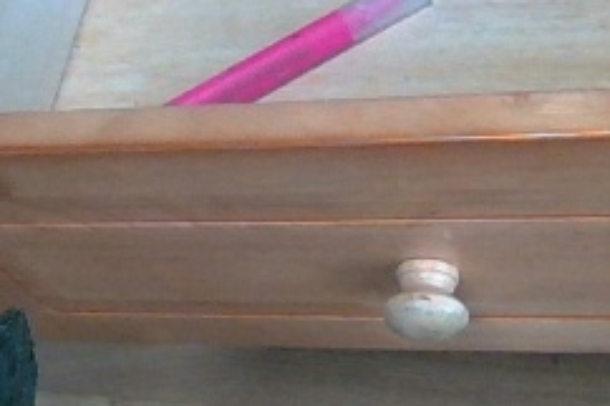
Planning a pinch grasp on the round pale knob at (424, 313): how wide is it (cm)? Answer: About 2.0 cm.
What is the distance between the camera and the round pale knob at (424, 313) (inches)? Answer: About 11.2 in.
